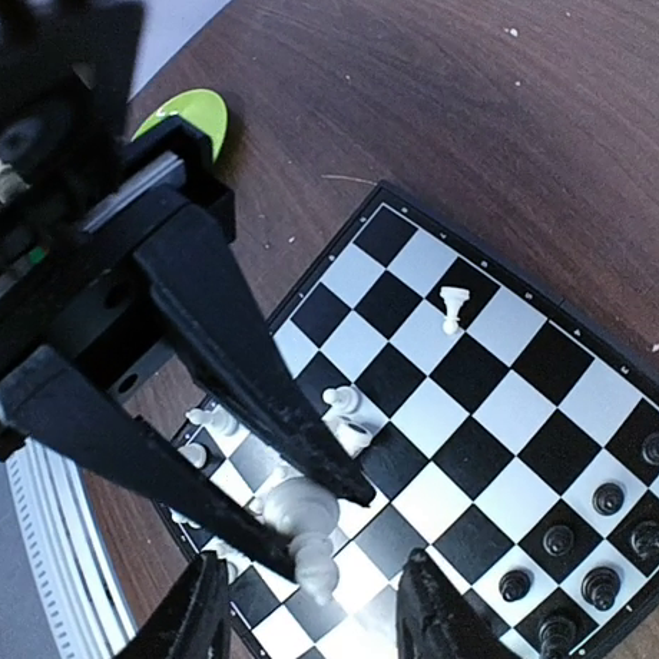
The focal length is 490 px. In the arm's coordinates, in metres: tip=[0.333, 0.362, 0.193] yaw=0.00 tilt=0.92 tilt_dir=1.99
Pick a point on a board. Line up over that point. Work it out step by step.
Board: pixel (502, 421)
Going straight down, the gripper lands at: (312, 571)
Offset right in the picture ≈ 0.024 m
Offset up in the picture ≈ 0.051 m
Picture right, in the arm's axes = (cos(yaw), sin(yaw)) = (cos(0.00), sin(0.00)) = (1.000, 0.000)
Picture up, in the arm's axes = (-sin(yaw), cos(yaw)) = (0.000, 1.000)
Move = offset right * picture right + offset up * picture up = 0.024 * (1.000, 0.000) + 0.051 * (0.000, 1.000) = (0.024, 0.051) m
New position = tip + move = (0.333, 0.362) + (0.024, 0.051) = (0.357, 0.413) m
Distance to move = sqrt(0.024^2 + 0.051^2) = 0.056 m
Lined up before the move (within 0.02 m)? 0.056 >= 0.02, so no
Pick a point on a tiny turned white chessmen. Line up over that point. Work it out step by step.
Tiny turned white chessmen: pixel (454, 297)
Going straight down, the gripper lands at: (312, 571)
Offset right in the picture ≈ 0.010 m
Offset up in the picture ≈ 0.117 m
Picture right, in the arm's axes = (cos(yaw), sin(yaw)) = (cos(0.00), sin(0.00)) = (1.000, 0.000)
Picture up, in the arm's axes = (-sin(yaw), cos(yaw)) = (0.000, 1.000)
Move = offset right * picture right + offset up * picture up = 0.010 * (1.000, 0.000) + 0.117 * (0.000, 1.000) = (0.010, 0.117) m
New position = tip + move = (0.333, 0.362) + (0.010, 0.117) = (0.343, 0.479) m
Distance to move = sqrt(0.010^2 + 0.117^2) = 0.117 m
Lined up before the move (within 0.02 m)? 0.117 >= 0.02, so no
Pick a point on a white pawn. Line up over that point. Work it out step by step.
White pawn: pixel (345, 400)
Going straight down, the gripper lands at: (312, 571)
Offset right in the picture ≈ -0.058 m (measured parallel to the ground, though from here the point appears right of the landing spot)
Offset up in the picture ≈ 0.073 m
Picture right, in the arm's axes = (cos(yaw), sin(yaw)) = (cos(0.00), sin(0.00)) = (1.000, 0.000)
Picture up, in the arm's axes = (-sin(yaw), cos(yaw)) = (0.000, 1.000)
Move = offset right * picture right + offset up * picture up = -0.058 * (1.000, 0.000) + 0.073 * (0.000, 1.000) = (-0.058, 0.073) m
New position = tip + move = (0.333, 0.362) + (-0.058, 0.073) = (0.275, 0.435) m
Distance to move = sqrt((-0.058)^2 + 0.073^2) = 0.093 m
Lined up before the move (within 0.02 m)? 0.093 >= 0.02, so no
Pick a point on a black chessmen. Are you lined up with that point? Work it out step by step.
Black chessmen: pixel (600, 583)
Going straight down, the gripper lands at: (312, 571)
Offset right in the picture ≈ 0.068 m
Offset up in the picture ≈ -0.037 m
Picture right, in the arm's axes = (cos(yaw), sin(yaw)) = (cos(0.00), sin(0.00)) = (1.000, 0.000)
Picture up, in the arm's axes = (-sin(yaw), cos(yaw)) = (0.000, 1.000)
Move = offset right * picture right + offset up * picture up = 0.068 * (1.000, 0.000) + (-0.037) * (0.000, 1.000) = (0.068, -0.037) m
New position = tip + move = (0.333, 0.362) + (0.068, -0.037) = (0.401, 0.325) m
Distance to move = sqrt(0.068^2 + (-0.037)^2) = 0.077 m
Lined up (within 0.02 m)? 0.077 >= 0.02, so no
